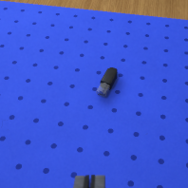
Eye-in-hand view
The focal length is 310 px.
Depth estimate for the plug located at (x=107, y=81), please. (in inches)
15.3 in.
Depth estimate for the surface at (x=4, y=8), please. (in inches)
20.3 in.
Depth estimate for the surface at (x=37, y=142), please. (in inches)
13.9 in.
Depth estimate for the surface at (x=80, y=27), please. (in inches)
19.0 in.
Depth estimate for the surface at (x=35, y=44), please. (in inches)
18.0 in.
